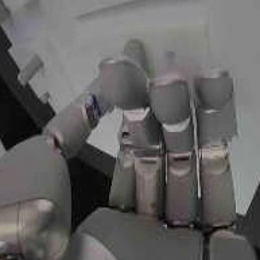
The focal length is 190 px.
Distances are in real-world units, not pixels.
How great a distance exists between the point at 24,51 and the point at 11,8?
8.6cm

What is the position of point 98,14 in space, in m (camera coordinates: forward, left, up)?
(0.133, 0.024, 0.074)

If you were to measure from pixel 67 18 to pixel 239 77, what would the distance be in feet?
0.487

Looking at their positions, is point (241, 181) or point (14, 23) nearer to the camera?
point (241, 181)

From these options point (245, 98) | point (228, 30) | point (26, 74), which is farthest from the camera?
point (26, 74)

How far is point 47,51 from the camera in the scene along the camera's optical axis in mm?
197

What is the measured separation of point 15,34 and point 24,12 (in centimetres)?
7.2

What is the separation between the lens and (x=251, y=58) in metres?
0.094

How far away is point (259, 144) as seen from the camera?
13.2 cm

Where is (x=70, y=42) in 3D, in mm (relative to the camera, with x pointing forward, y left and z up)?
(173, 60, 72)

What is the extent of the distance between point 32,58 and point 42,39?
1.21 inches

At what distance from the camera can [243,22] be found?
0.084 metres

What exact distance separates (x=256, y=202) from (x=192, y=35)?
194 millimetres

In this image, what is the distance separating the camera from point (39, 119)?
1.772 feet

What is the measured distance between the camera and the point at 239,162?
0.159 m

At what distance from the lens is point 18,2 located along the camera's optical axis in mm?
144

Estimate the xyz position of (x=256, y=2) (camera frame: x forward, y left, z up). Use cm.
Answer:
(7.2, -6.7, 4.9)

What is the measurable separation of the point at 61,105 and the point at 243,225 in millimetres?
339

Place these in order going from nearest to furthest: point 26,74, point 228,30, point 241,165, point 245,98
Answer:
point 228,30 < point 245,98 < point 241,165 < point 26,74

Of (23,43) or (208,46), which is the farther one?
(23,43)

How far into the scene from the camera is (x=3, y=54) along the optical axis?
0.352 m

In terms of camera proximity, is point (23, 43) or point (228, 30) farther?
point (23, 43)

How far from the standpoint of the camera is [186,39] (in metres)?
0.102
